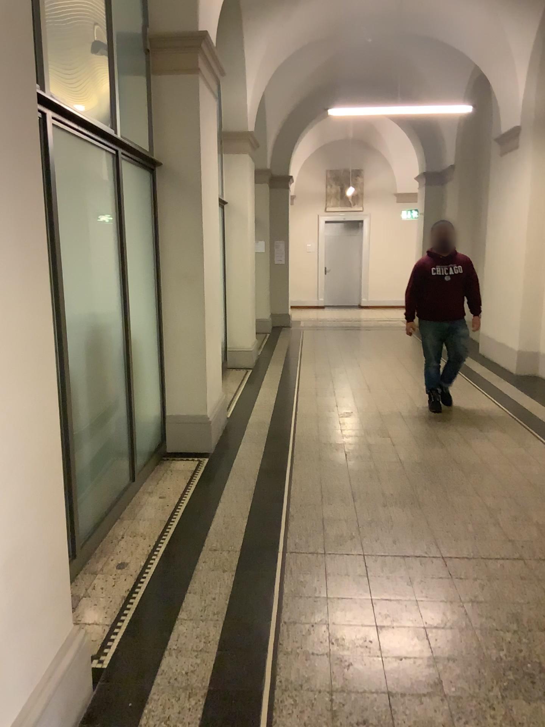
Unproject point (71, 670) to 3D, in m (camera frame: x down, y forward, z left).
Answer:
(1.06, 2.02, 0.67)

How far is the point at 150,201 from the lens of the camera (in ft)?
14.5

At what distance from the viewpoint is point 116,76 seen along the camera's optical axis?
13.6 feet

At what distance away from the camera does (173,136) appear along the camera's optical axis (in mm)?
4363

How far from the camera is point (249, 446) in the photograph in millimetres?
4836

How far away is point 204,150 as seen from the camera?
4.42 metres

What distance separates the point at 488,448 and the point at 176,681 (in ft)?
10.9

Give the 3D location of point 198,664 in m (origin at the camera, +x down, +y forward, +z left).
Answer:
(1.18, 2.30, 0.28)

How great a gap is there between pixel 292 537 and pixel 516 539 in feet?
3.97

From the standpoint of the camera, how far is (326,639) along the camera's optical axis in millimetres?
2445

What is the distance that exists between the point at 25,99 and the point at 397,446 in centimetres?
389

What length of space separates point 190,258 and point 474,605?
2.99 metres

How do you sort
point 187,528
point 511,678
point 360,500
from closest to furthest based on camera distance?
point 511,678, point 187,528, point 360,500

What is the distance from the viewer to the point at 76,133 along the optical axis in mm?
2885

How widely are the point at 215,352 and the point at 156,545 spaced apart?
6.08 ft

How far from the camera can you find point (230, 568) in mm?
3008

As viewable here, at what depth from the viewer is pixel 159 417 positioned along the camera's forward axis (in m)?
4.75

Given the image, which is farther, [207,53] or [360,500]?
[207,53]

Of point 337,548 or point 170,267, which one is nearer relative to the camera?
point 337,548

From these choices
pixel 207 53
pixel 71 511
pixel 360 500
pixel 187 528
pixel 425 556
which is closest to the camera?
pixel 71 511

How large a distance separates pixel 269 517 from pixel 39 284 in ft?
7.48

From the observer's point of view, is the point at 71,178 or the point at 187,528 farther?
the point at 187,528

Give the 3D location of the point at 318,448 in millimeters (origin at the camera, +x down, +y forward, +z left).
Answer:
(734, 4750, -367)
